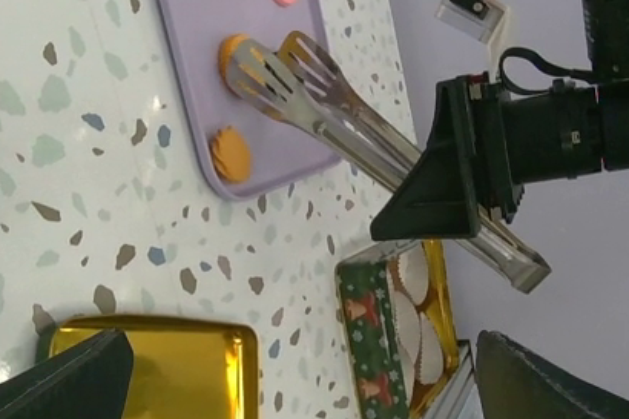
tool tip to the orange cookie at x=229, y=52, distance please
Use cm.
~35.4 cm

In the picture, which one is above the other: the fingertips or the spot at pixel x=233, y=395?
the fingertips

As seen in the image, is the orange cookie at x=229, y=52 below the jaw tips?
no

